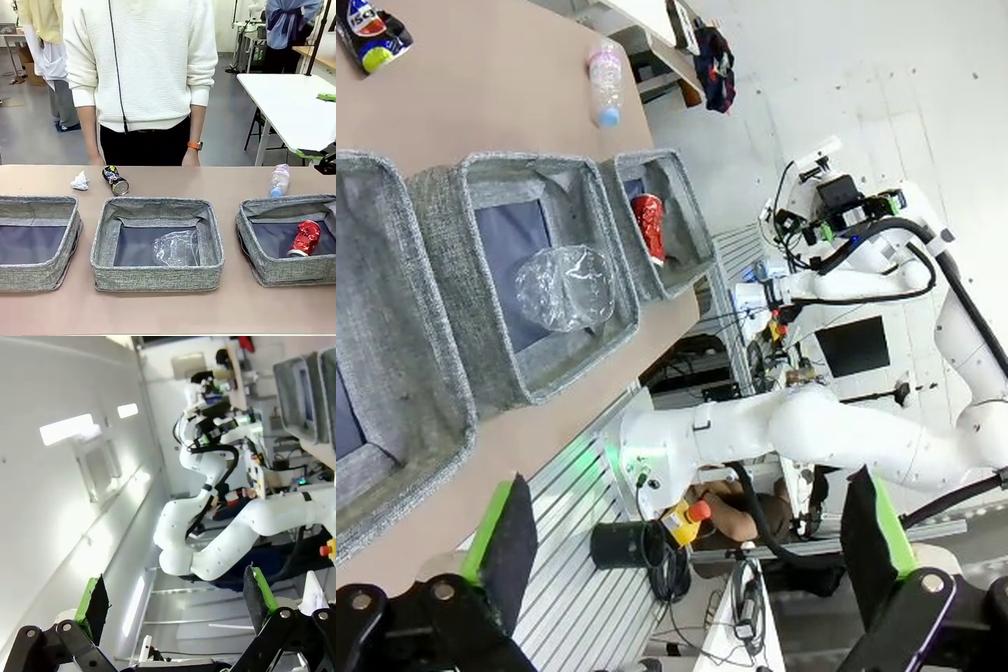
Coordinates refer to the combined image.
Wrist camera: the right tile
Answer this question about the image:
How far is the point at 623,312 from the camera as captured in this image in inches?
27.83

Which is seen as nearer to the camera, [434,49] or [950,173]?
[434,49]

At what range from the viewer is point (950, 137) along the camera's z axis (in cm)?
308.3

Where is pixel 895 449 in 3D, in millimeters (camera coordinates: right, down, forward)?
(359, 181, 856)

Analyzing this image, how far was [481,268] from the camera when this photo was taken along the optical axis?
0.429 meters

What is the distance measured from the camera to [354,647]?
0.078 m

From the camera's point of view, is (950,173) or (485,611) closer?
(485,611)

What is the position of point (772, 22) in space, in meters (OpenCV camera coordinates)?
(0.655, -2.004, 3.242)

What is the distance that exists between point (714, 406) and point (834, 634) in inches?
115.82

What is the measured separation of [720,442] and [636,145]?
0.570 meters

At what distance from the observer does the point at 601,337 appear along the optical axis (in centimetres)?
69.6

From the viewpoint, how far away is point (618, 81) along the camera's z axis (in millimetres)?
893

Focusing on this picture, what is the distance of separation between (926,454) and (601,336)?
21.67 inches

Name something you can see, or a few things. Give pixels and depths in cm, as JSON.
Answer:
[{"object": "cup", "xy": [565, 289], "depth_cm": 65.6}]

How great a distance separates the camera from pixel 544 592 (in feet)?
2.479

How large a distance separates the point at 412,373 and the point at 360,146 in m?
0.207

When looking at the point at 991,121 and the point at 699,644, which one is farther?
the point at 991,121

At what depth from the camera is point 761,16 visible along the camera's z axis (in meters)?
3.250
